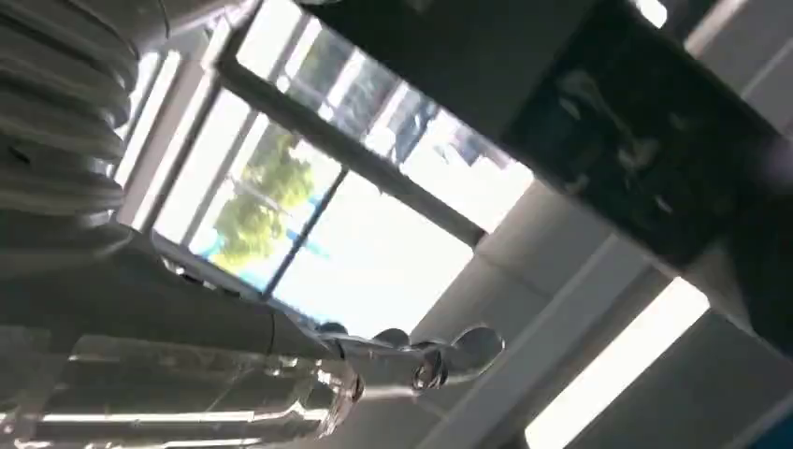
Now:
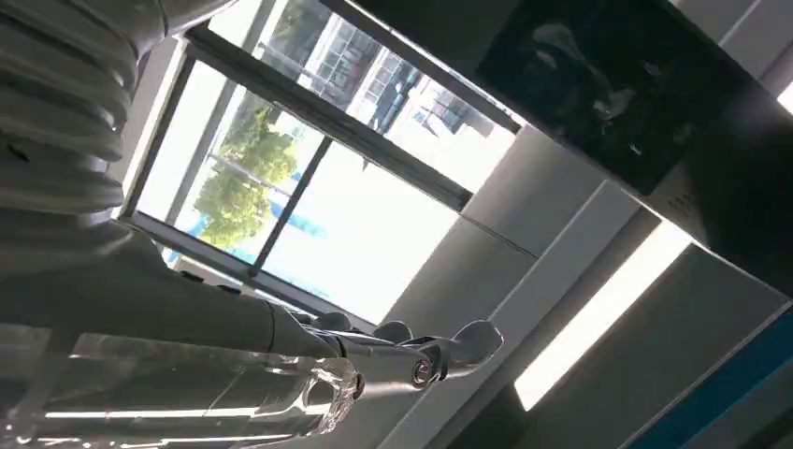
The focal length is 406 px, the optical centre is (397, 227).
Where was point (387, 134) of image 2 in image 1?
[404, 164]
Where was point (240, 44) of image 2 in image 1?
[266, 76]
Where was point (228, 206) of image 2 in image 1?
[244, 228]
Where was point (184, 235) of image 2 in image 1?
[199, 258]
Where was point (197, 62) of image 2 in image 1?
[224, 90]
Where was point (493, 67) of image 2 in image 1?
[518, 130]
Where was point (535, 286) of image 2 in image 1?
[550, 328]
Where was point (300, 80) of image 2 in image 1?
[321, 110]
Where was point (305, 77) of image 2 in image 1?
[326, 107]
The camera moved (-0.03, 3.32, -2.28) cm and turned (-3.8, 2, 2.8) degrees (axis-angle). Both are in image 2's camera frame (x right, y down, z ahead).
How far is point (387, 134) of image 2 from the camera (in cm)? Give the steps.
In image 1: (404, 164)
Lens distortion: small
Without the rotation = (404, 164) rotated by (3.8, -2, -2.8) degrees = (386, 136)
Shift in y = 136 - 134 = 2 px, too small to triangulate
Depth by eye: about 252.7 cm
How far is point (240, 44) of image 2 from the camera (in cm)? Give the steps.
In image 1: (266, 76)
Lens distortion: small
Without the rotation = (266, 76) rotated by (3.8, -2, -2.8) degrees = (238, 50)
Shift in y = 50 - 44 = 6 px, too small to triangulate
Depth by eye: about 219.7 cm
